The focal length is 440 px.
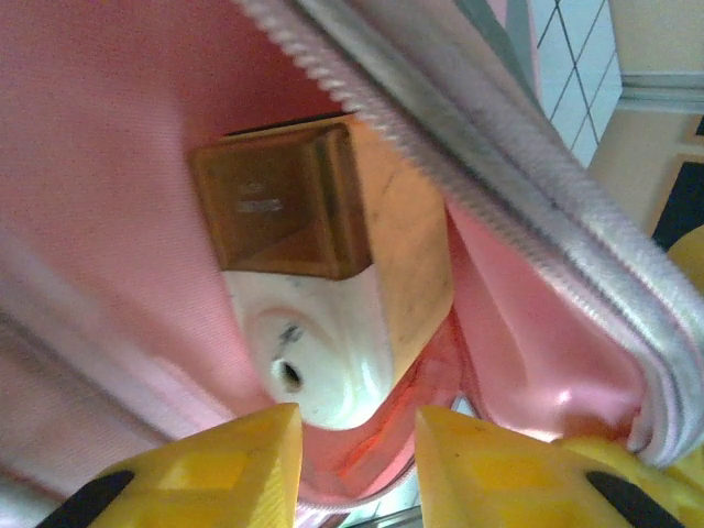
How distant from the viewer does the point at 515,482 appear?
7.2cm

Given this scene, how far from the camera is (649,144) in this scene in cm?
68.3

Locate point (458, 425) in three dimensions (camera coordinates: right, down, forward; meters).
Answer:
(0.020, 0.029, 0.080)

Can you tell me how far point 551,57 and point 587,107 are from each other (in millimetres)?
163

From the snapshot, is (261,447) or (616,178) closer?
(261,447)

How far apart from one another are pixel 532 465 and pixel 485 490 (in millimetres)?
14

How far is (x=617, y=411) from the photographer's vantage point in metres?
0.12

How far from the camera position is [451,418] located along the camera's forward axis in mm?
83

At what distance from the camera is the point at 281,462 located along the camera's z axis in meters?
0.07

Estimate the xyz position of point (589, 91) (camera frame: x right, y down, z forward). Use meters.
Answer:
(0.324, -0.236, 0.583)

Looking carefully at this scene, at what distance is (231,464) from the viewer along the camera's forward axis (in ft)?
0.23

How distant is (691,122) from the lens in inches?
25.97

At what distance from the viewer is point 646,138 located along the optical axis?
0.69 m

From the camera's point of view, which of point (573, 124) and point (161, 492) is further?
point (573, 124)

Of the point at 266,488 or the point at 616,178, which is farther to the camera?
the point at 616,178
